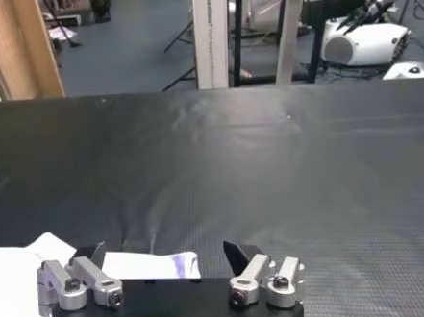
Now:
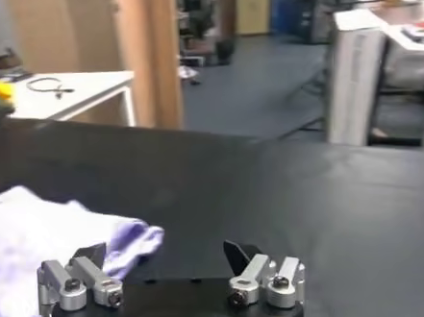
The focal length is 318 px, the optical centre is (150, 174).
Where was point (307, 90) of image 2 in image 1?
[182, 40]
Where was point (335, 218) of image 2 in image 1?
[176, 170]
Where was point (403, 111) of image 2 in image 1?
[263, 52]
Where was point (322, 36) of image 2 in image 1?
out of view
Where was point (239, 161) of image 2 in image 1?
[87, 125]
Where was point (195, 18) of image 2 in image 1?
out of view
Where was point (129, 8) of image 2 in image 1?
out of view
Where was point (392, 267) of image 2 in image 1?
[224, 210]
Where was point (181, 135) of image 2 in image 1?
[26, 105]
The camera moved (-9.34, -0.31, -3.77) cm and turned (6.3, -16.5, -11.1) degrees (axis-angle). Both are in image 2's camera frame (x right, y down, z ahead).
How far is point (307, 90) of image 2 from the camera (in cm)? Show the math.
Same point in image 1: (182, 40)
Lens distortion: small
With the camera's turn undone = (182, 40) rotated by (-6.3, 16.5, 11.1) degrees = (300, 88)
Shift in x = 300 − 307 = -7 px, too small to triangulate
Estimated depth ≈ 332.1 cm
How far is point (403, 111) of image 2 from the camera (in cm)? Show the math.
Same point in image 1: (263, 52)
Lens distortion: small
With the camera's turn undone = (263, 52) rotated by (-6.3, 16.5, 11.1) degrees = (397, 110)
Shift in x = 397 − 403 = -6 px, too small to triangulate
Estimated depth ≈ 248.7 cm
